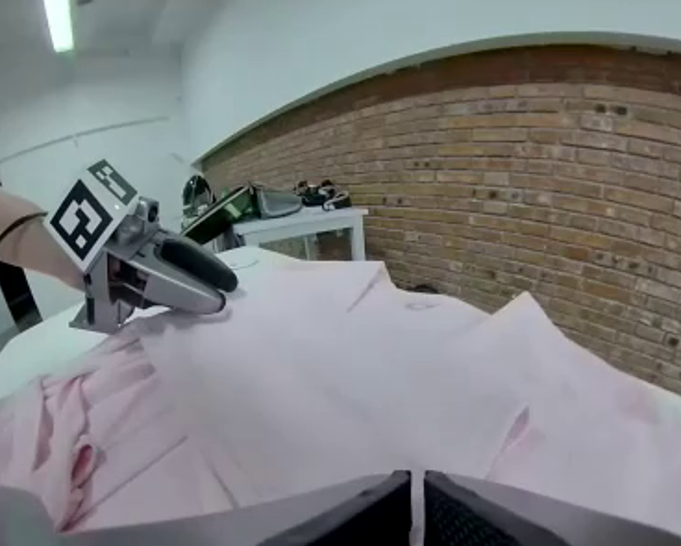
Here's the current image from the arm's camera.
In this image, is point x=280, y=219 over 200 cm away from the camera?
no
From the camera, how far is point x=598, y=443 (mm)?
around 84 mm
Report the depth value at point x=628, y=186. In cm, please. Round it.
around 64 cm
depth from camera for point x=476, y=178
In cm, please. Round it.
around 109 cm
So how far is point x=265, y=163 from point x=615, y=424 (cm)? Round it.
around 266 cm
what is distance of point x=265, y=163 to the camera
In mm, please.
around 2432 mm
